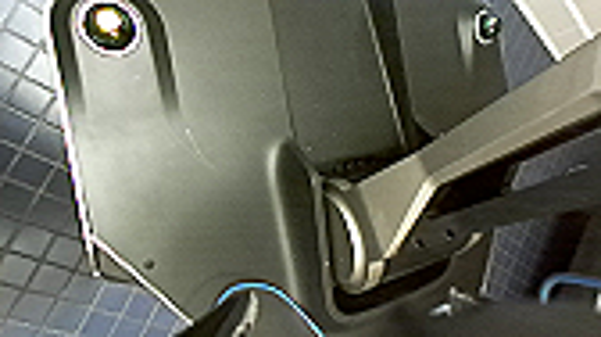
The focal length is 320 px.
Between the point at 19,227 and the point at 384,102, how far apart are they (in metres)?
0.622

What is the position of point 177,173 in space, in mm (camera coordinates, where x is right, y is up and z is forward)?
(-124, 4, 334)

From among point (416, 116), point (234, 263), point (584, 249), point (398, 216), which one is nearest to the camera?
point (398, 216)

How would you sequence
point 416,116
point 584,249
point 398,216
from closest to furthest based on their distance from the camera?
point 398,216 < point 416,116 < point 584,249

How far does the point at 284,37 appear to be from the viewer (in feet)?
1.416

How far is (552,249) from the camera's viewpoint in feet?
3.892

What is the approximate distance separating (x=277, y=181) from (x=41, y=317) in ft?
1.690

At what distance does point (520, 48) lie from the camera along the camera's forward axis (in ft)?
3.297

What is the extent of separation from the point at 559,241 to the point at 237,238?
1.368 meters

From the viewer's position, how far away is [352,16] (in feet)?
1.569

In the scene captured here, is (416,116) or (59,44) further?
(416,116)

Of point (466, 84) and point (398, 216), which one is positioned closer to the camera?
point (398, 216)

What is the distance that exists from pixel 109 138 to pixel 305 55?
26.8 centimetres

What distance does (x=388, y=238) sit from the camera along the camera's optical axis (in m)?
0.300

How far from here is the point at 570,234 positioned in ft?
4.014

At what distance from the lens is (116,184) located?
0.311 meters

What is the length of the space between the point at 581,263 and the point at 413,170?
3.468ft

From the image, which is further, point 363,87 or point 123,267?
point 363,87

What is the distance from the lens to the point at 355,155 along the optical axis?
452 millimetres

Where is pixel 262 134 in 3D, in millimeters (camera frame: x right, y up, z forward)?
(-38, 50, 370)

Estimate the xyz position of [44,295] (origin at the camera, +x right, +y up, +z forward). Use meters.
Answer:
(-0.434, -0.204, 0.550)

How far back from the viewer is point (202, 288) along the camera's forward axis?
337 millimetres

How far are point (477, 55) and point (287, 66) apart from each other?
12.71 inches
